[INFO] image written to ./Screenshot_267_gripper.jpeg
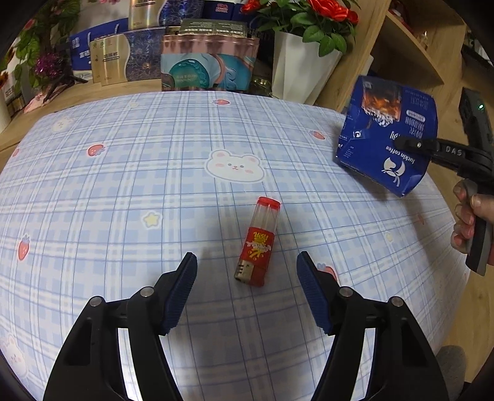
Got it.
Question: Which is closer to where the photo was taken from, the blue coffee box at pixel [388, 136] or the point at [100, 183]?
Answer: point at [100, 183]

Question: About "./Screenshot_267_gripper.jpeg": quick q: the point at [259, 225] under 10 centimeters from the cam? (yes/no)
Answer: no

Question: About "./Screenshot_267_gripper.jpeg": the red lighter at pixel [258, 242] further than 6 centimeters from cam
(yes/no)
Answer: yes

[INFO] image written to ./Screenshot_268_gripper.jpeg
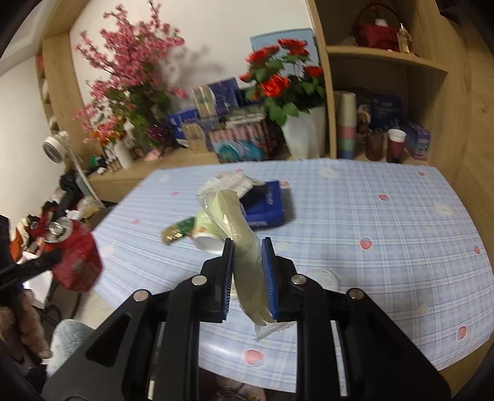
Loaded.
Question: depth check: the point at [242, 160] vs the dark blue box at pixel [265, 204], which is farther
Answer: point at [242, 160]

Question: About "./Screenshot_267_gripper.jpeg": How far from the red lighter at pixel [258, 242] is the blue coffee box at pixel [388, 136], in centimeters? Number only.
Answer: 22.3

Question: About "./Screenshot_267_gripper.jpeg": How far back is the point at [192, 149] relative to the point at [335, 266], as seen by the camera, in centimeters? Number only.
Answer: 5.2

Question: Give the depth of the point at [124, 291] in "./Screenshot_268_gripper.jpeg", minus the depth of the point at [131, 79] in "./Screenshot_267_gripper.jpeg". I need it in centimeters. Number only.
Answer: -6.6

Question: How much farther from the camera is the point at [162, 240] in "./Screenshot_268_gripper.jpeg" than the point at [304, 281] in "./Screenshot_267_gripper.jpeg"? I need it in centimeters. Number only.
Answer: 32.8

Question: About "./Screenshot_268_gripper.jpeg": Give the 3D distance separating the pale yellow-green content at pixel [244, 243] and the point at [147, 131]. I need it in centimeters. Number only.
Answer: 119.3

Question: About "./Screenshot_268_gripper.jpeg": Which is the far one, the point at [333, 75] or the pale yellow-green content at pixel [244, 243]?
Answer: point at [333, 75]

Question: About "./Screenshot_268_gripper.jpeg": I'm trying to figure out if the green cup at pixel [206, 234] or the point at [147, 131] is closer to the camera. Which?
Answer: green cup at pixel [206, 234]

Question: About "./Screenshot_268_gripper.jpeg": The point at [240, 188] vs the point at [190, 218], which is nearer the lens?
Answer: point at [240, 188]

